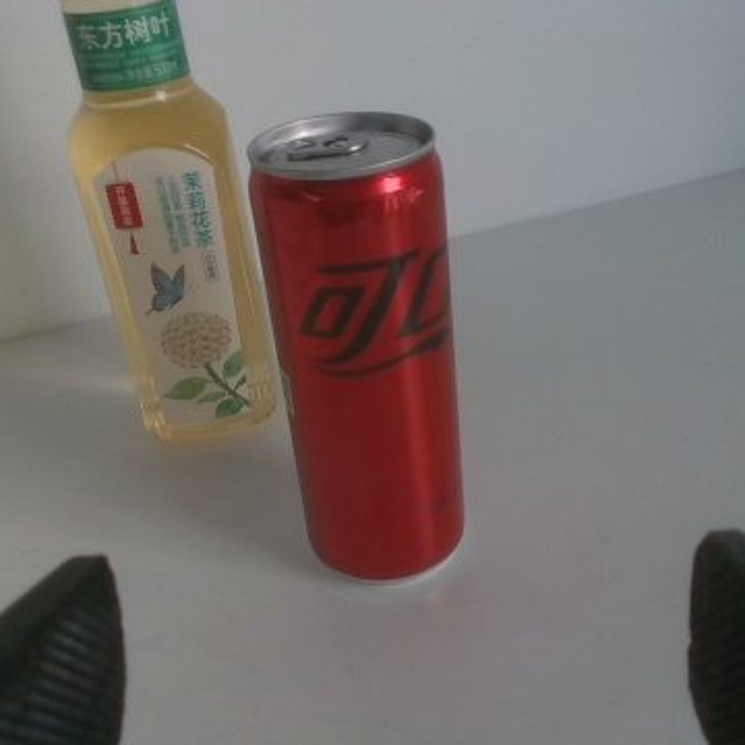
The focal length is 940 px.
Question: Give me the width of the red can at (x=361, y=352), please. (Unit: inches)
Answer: 2.1 inches

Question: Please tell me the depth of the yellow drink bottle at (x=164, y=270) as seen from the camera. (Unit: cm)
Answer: 36.4 centimetres

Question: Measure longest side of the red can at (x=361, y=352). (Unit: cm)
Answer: 15.3 centimetres

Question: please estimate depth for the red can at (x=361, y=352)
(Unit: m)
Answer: 0.268 metres

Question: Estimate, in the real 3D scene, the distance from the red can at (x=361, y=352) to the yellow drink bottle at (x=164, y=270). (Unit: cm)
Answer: 12.9 centimetres

